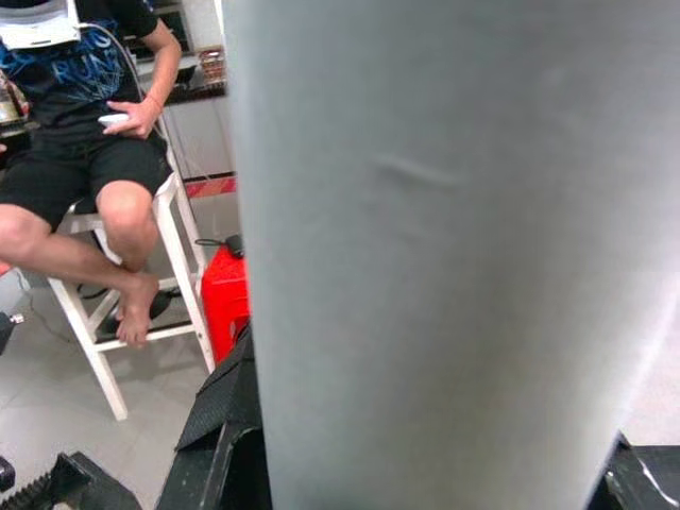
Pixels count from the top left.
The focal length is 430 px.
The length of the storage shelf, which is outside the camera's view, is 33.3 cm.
What's the distance from my viewpoint to the person at column 96, row 158, in cm?

108.8 cm

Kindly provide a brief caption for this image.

A person sits barefoot on a white stool beside a large grey object that fills much of the view.

Which lies at a shorter distance from the camera: the spot at column 111, row 390 or the spot at column 106, row 168?

the spot at column 106, row 168

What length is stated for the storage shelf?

33.3 cm

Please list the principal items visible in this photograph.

The view includes a large grey surface, a seated person, a white stool, a red plastic item and several black mechanical parts.

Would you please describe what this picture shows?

A smooth grey surface occupies most of the frame, while to the left a person in a dark printed T-shirt and black shorts sits on a tall white stool on a pale floor.

